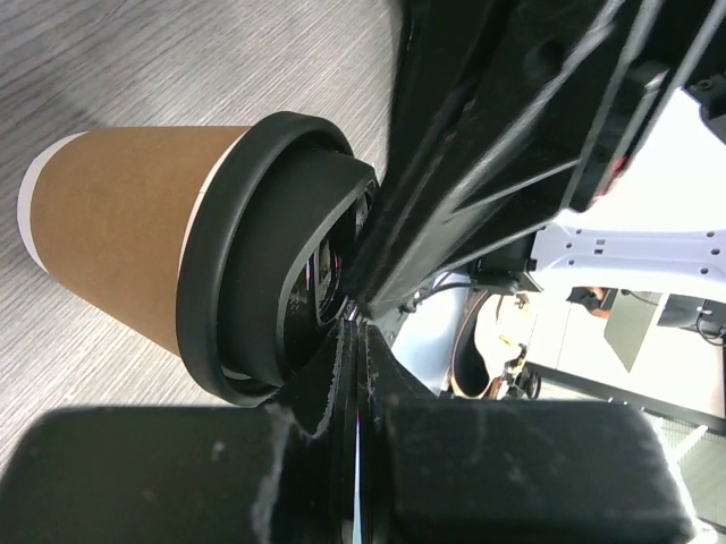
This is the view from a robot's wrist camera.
Query: is the spot at (336, 376) nearer to camera compared to the spot at (480, 180)
Result: yes
Query: is the spot at (87, 245) nearer to camera compared to the spot at (20, 159)
Result: yes
Query: is the spot at (279, 336) nearer to camera compared to the spot at (271, 53)
Result: yes
